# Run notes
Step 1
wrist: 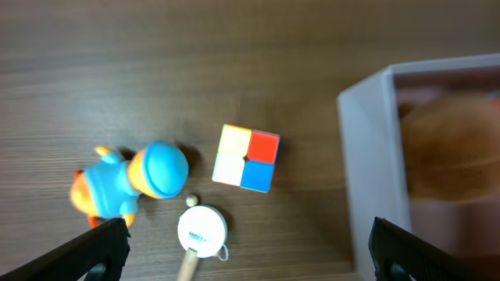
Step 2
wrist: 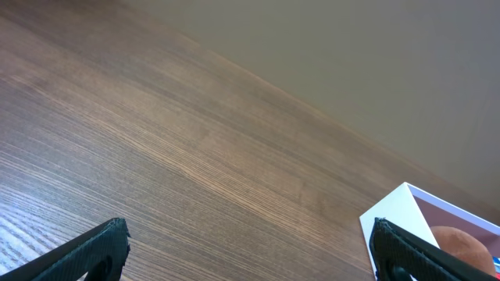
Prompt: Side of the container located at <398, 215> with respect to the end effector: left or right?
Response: right

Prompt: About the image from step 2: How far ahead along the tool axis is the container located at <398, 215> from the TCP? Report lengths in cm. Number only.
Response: 17.4

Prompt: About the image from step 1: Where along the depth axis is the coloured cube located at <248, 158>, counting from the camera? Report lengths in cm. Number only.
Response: 21.9

